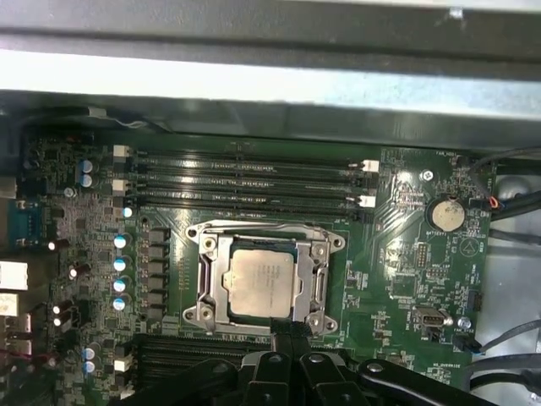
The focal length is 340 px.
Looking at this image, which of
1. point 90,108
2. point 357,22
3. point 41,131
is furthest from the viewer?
point 41,131

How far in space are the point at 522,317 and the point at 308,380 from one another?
8.51 inches

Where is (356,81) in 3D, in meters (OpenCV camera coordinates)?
(0.016, -0.024, 0.063)

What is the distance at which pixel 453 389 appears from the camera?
9.6cm

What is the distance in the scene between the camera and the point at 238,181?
0.214 metres

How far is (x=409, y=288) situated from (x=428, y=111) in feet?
0.600

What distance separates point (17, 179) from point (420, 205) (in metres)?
0.248

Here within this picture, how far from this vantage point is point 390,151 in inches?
8.30

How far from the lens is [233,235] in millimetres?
215

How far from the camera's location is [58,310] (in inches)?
8.47

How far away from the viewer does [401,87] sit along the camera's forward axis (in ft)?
0.206

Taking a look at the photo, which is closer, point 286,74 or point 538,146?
point 286,74

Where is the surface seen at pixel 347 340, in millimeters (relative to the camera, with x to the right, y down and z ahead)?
(53, 89, 224)

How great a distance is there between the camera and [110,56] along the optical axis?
63 millimetres

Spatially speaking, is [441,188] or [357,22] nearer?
[357,22]

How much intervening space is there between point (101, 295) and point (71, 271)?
27mm

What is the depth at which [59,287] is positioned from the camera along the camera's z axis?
0.227 meters
